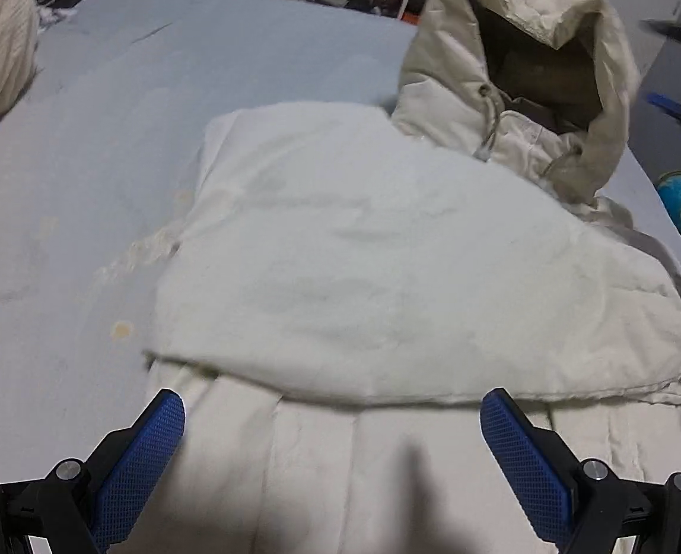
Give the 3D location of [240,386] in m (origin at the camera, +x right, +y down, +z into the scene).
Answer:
(-0.039, 0.043, 0.134)

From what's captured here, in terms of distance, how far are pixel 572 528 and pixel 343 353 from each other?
0.119 m

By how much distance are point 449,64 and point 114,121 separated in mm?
350

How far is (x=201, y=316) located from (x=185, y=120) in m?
0.263

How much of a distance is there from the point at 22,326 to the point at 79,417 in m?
0.079

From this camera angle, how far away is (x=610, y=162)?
26.9cm

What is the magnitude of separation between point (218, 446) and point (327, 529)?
0.051 m

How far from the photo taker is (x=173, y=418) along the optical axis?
0.096 metres

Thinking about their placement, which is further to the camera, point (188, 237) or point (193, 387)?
point (188, 237)

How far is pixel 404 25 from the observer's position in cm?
74.5

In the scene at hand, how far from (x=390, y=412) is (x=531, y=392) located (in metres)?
0.079

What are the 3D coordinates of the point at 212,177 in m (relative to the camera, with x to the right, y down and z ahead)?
(-0.078, -0.062, 0.206)

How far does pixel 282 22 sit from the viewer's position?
0.574 metres

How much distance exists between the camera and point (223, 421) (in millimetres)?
122

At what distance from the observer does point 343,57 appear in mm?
505

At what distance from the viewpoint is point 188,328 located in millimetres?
144

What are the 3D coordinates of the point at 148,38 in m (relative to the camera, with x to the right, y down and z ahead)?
(-0.319, -0.406, 0.450)

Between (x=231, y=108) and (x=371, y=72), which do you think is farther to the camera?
(x=371, y=72)

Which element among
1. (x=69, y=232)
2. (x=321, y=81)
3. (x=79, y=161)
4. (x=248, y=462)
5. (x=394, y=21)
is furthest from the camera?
(x=394, y=21)

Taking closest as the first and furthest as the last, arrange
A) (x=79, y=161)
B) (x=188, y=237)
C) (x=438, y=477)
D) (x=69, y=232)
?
(x=438, y=477) < (x=188, y=237) < (x=69, y=232) < (x=79, y=161)

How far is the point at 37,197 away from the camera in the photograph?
8.85 inches

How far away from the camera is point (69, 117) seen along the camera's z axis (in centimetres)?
30.1
